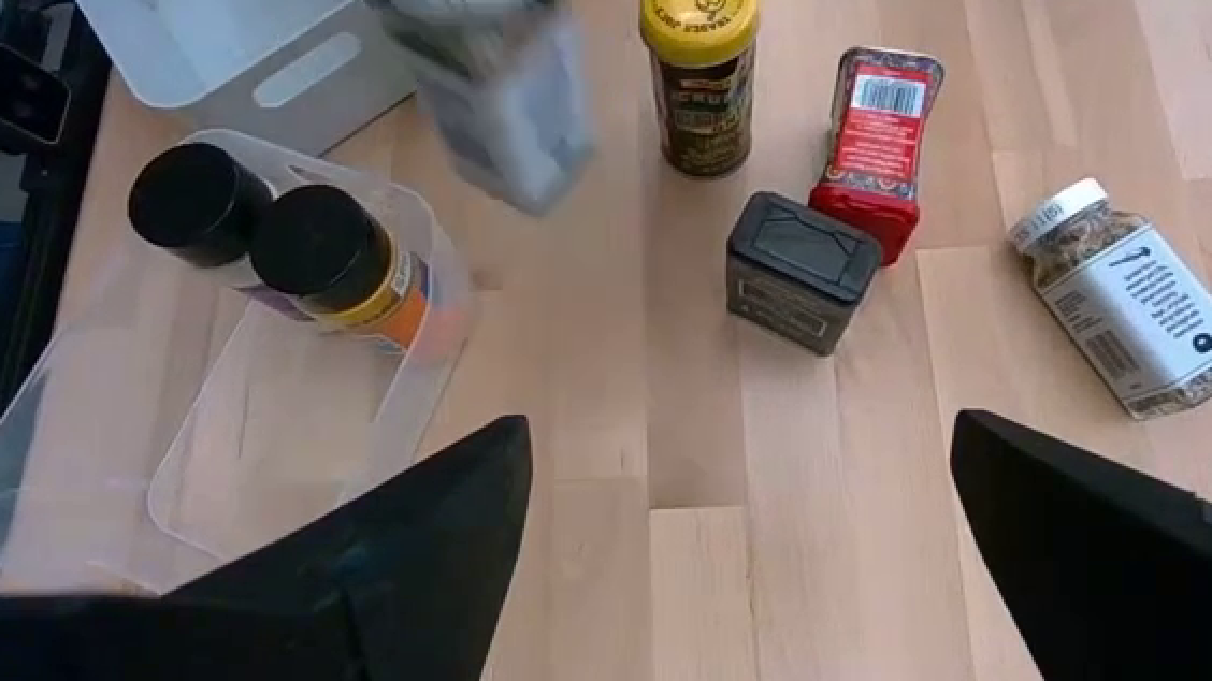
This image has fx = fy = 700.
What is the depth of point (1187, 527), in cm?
6.7
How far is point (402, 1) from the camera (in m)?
0.18
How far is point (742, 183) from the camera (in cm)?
37.7
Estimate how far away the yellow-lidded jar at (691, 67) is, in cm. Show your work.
Actual size ≈ 4.3 cm
Edges: (652, 67), (753, 67)
Size in the image = 753 - 652 = 101 px
Depth = focal length * actual size / size in the image = 700 * 4.3 / 101 = 29.8 cm
